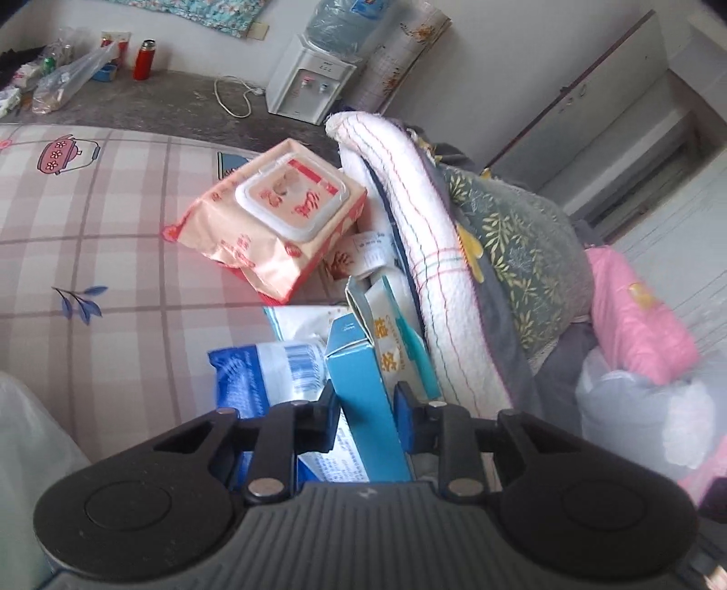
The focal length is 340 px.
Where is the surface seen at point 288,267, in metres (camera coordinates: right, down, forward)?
(-0.061, -0.032, 0.254)

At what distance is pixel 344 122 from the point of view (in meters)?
0.425

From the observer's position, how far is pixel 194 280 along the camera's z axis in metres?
0.258

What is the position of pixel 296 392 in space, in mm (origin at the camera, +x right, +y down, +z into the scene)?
(-42, 50, 195)

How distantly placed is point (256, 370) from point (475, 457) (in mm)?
159

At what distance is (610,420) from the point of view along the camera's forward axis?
13.18 inches

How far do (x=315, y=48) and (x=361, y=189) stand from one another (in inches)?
48.62

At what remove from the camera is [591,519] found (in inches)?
1.74

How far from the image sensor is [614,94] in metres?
1.555

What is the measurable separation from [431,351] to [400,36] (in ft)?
5.134

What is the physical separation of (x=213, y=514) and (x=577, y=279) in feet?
1.955

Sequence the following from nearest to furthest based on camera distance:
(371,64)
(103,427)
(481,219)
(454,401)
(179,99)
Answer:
(103,427) < (454,401) < (481,219) < (179,99) < (371,64)

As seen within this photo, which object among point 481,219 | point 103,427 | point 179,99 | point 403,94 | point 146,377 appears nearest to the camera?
point 103,427

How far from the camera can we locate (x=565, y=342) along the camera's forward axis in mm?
469

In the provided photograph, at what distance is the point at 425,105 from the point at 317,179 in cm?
169.8

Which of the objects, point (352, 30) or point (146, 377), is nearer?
point (146, 377)

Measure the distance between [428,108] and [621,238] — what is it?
5.563ft

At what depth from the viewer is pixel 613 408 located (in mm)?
334

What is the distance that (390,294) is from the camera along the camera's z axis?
30.5 cm

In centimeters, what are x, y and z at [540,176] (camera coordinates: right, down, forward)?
(137.4, -105.5, 231.5)

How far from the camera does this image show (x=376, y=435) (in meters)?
0.130

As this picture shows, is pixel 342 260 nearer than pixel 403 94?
Yes
